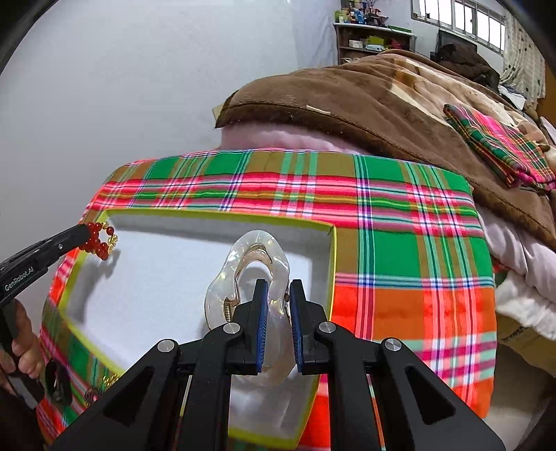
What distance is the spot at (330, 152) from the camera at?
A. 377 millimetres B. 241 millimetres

B

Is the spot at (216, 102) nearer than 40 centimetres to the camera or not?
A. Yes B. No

B

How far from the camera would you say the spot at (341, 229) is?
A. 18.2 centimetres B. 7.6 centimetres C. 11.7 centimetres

A

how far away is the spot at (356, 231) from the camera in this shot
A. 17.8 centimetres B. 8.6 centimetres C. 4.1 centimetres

A

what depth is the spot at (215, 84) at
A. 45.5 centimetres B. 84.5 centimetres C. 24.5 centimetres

B

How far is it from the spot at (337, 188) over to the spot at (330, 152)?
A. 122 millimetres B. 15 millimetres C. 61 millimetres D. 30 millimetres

C

